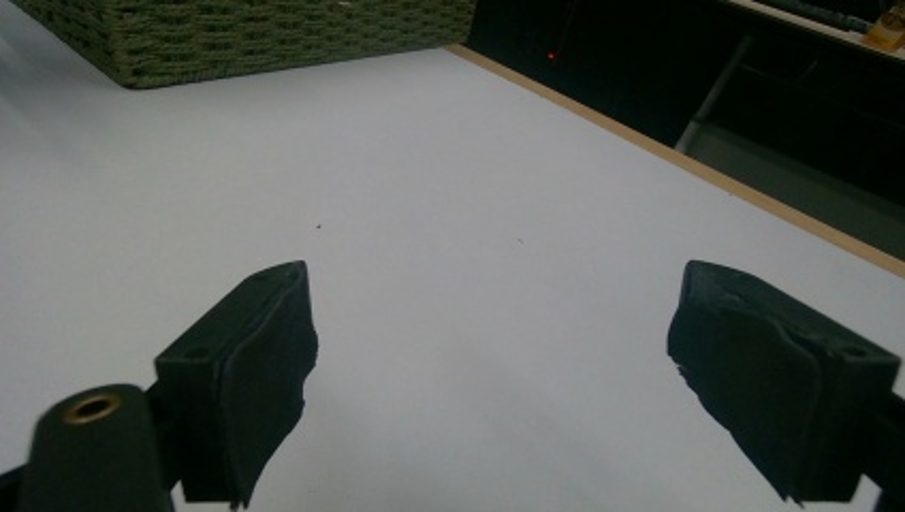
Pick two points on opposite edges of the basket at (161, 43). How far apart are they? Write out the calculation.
Actual size ≈ 32.8 cm
Opposite edges: (67, 44), (447, 44)
Size in the image = 447 − 67 = 380 px
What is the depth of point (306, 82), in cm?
36.1
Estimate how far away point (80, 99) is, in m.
0.269
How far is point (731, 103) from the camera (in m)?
1.497
